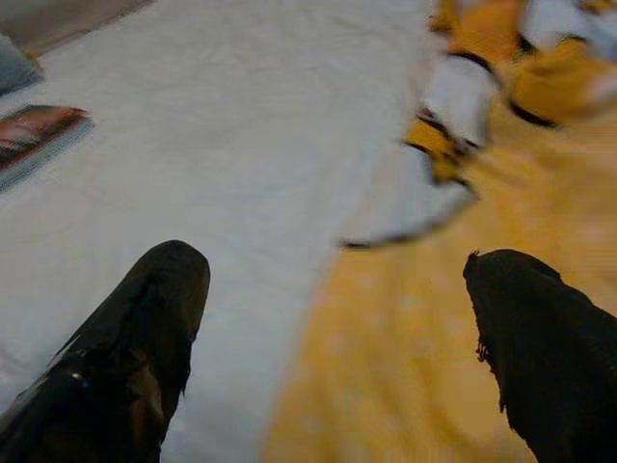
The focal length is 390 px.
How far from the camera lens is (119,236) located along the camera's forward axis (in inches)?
14.13

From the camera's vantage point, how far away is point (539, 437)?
0.071 meters

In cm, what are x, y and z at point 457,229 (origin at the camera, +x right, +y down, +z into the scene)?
(10.5, 0.1, 27.8)

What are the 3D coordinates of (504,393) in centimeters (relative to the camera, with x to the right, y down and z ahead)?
(4.1, 3.5, 8.3)

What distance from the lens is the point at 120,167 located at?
44.6 centimetres

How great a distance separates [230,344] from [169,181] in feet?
0.701

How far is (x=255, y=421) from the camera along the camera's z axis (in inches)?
9.23

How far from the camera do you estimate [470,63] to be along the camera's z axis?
16.33 inches

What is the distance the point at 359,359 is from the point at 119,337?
0.623 ft

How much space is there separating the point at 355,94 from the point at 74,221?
0.341 metres

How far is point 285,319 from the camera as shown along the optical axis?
0.872 feet

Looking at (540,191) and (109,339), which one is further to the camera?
(540,191)

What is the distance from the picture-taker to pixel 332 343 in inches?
9.66

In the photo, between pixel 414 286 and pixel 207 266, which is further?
pixel 414 286

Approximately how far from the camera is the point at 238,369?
252 millimetres

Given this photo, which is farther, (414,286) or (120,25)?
(120,25)

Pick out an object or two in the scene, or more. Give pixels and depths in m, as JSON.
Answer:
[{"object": "book", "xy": [35, 136], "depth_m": 0.503}]

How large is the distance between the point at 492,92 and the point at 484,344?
13.48 inches
